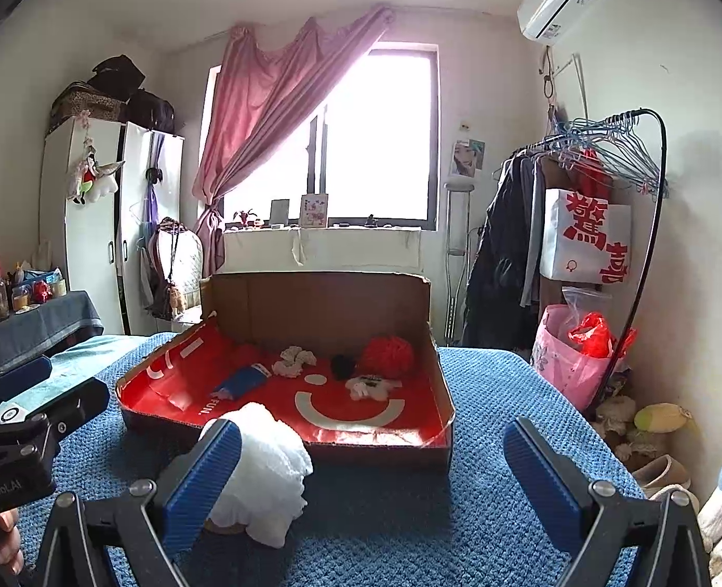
- the surface at 451,325 to the surface at 296,179 straight line: 1.45 m
- depth reading for the surface at 482,79: 1.70 m
- 3D distance between the surface at 189,204 and the surface at 400,57: 1.84 m
- farther of the surface at 451,325 and the surface at 563,222: the surface at 451,325
